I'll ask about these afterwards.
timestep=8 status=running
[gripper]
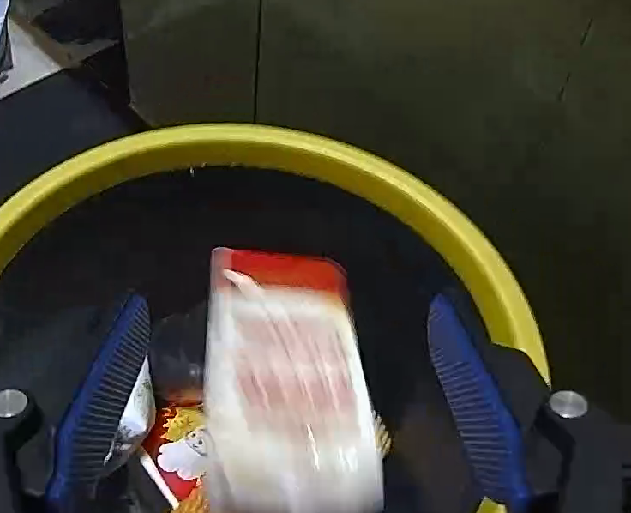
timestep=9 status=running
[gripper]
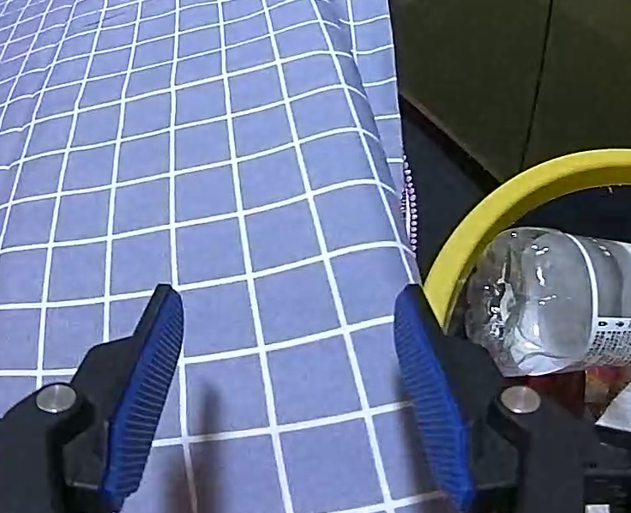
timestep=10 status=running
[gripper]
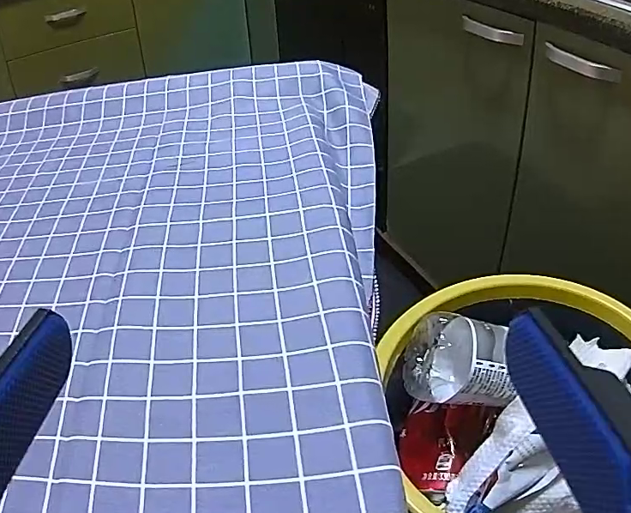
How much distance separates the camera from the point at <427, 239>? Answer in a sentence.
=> The camera is 120.1 centimetres from the point at <427, 239>.
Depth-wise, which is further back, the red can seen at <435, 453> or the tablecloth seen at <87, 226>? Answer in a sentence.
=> I'd go with the tablecloth.
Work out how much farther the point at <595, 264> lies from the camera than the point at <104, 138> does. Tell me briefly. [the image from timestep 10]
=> Around 21.3 centimetres, I think.
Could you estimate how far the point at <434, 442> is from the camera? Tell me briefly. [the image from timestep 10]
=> Roughly 35.8 centimetres.
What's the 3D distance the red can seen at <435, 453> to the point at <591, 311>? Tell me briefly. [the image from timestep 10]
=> Straight line: 16.4 centimetres.
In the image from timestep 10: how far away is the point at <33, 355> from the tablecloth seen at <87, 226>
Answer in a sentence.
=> The distance is about 34.4 centimetres.
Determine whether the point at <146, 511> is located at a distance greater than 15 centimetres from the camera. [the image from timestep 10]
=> Yes
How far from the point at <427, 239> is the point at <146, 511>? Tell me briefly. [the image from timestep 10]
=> Around 104.2 centimetres.
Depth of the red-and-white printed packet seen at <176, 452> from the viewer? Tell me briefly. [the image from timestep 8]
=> 26.9 centimetres from the camera.
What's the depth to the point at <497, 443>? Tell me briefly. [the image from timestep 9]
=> About 7.8 centimetres from the camera.
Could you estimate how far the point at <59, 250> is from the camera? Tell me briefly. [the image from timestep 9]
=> About 19.2 centimetres.
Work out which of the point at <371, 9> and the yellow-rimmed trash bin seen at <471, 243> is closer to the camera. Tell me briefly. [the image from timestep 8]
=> Should be the yellow-rimmed trash bin seen at <471, 243>.
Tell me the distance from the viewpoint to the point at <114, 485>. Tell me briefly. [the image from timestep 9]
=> 6.9 centimetres.
